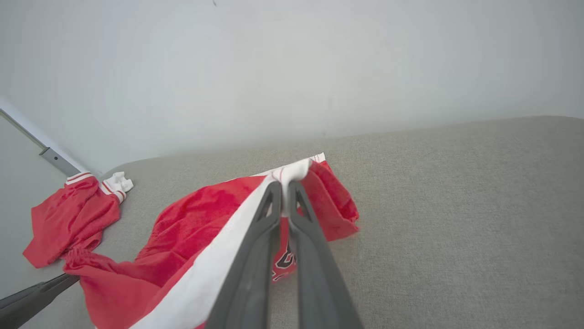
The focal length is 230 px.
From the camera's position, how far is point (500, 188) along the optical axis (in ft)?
0.86

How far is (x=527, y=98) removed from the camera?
16.28 inches

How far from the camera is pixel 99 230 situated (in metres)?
0.38

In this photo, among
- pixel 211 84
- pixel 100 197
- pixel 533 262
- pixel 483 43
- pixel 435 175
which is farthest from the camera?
pixel 211 84

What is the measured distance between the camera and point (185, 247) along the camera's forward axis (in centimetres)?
27.8

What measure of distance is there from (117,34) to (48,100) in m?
0.43

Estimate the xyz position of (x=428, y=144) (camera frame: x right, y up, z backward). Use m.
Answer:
(0.215, 0.030, -0.345)

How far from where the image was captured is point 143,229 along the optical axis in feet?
1.19

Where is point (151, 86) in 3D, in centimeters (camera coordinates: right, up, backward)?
(-35.4, 19.6, -56.2)

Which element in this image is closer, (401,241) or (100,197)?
(401,241)

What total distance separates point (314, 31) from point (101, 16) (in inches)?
18.02

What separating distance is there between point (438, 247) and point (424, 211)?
4.5 cm

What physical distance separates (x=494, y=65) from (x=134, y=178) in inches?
29.83

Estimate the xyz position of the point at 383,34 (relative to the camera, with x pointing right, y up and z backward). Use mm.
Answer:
(165, 229, -391)

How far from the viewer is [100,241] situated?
36.8 centimetres

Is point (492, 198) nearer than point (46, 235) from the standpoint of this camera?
Yes

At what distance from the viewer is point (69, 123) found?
0.73 metres

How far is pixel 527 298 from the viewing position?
18.5 centimetres

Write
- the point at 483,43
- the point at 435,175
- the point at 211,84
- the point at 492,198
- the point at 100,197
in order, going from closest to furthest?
the point at 492,198 → the point at 435,175 → the point at 483,43 → the point at 100,197 → the point at 211,84

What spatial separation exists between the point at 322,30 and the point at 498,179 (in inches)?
14.07

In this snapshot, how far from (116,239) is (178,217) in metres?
0.14

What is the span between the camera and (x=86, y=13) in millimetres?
460

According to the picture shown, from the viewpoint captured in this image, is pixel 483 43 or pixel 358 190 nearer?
pixel 358 190
